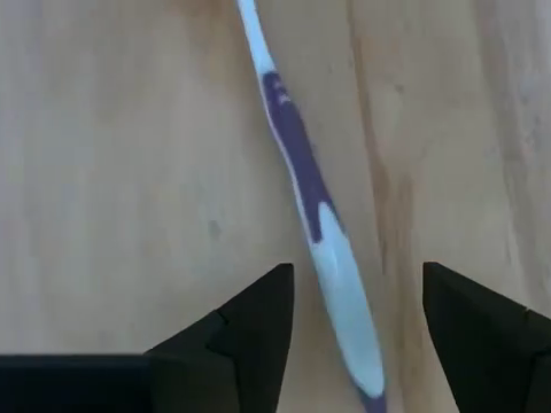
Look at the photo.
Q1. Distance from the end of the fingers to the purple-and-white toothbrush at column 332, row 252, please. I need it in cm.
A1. The purple-and-white toothbrush at column 332, row 252 is 1.0 centimetres away.

